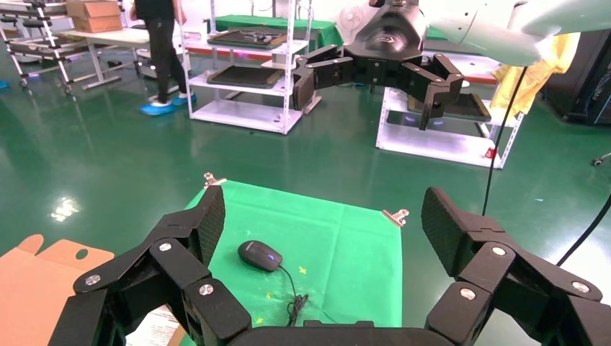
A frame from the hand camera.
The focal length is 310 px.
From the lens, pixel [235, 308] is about 0.081 metres away.
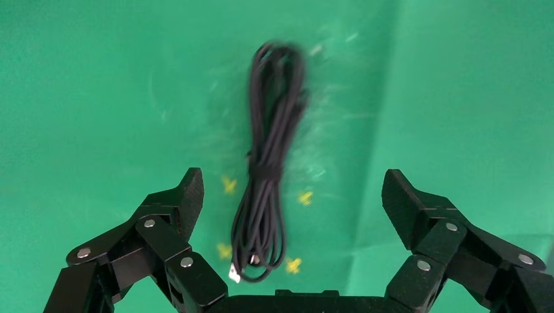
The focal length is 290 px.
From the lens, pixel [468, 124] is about 0.214 metres away.
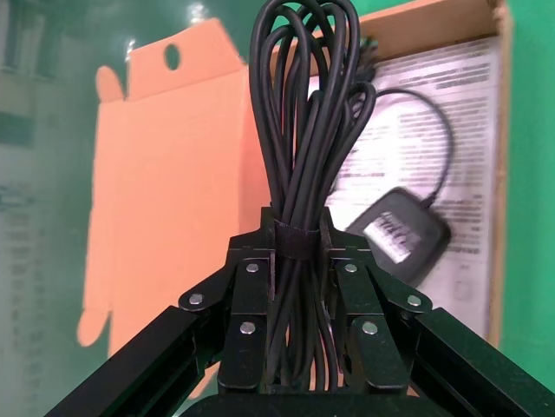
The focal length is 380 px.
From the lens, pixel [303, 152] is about 0.139 metres away.
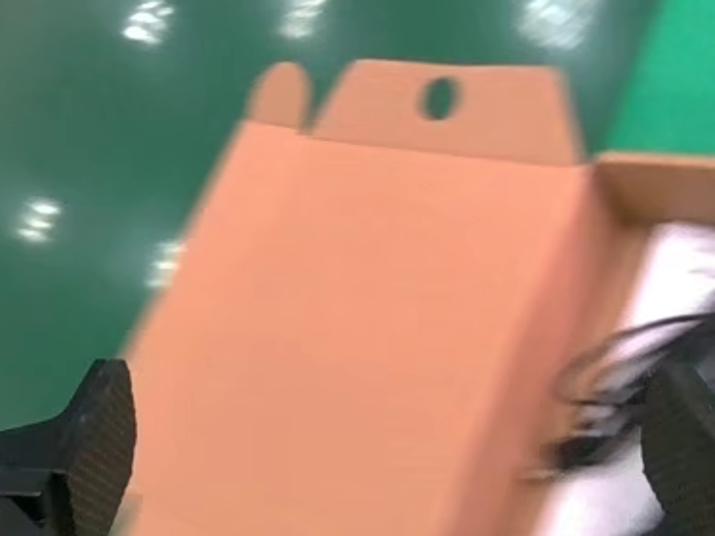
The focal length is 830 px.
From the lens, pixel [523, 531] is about 0.342 metres away.
